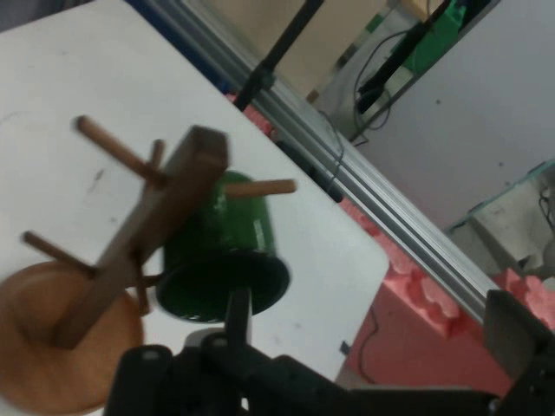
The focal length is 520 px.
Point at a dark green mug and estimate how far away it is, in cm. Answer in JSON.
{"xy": [220, 253], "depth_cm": 32.3}
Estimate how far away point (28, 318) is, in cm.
48.8
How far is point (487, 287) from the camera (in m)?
1.035
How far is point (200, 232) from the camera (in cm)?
33.3
